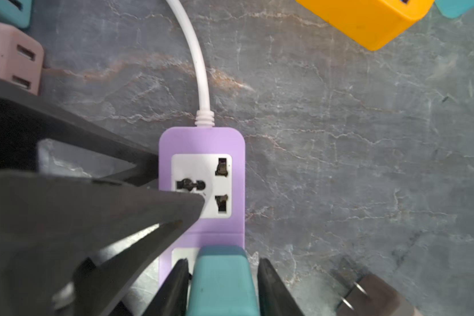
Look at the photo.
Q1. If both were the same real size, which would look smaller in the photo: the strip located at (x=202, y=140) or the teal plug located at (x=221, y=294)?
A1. the strip

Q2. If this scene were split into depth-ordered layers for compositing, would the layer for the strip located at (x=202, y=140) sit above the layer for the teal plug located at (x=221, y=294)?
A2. no

